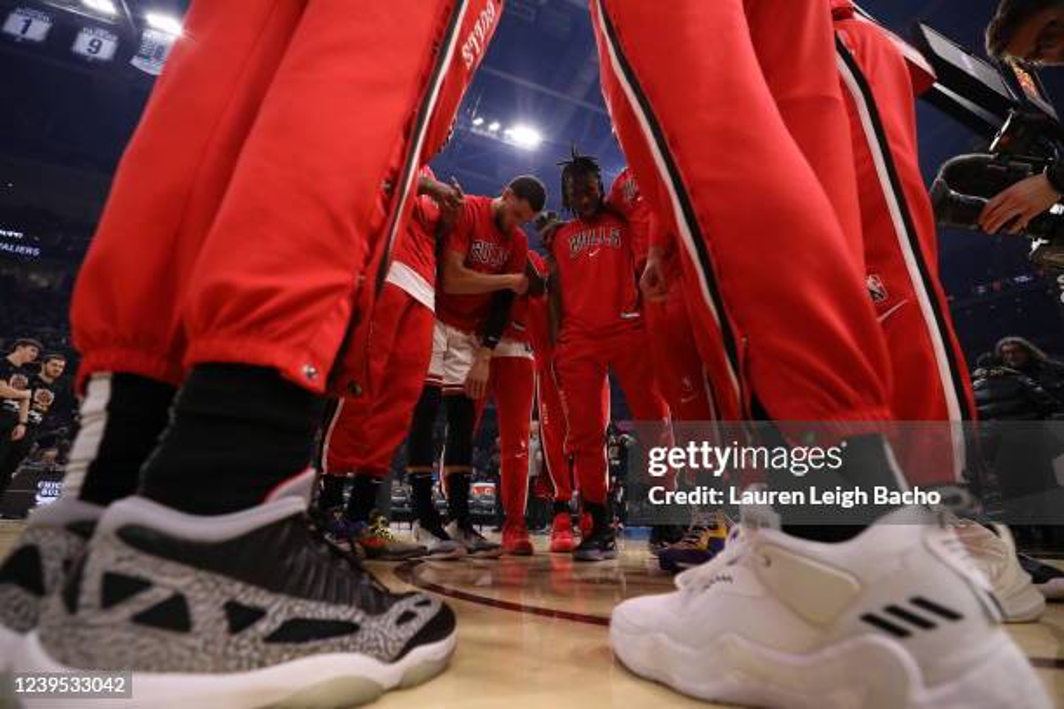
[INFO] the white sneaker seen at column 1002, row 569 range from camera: 96.5cm
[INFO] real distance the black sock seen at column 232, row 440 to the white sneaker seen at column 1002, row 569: 100.6cm
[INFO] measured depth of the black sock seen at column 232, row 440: 59.7cm
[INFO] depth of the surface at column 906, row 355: 96.8cm
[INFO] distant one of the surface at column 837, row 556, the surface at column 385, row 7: The surface at column 385, row 7
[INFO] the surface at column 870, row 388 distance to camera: 63.1cm
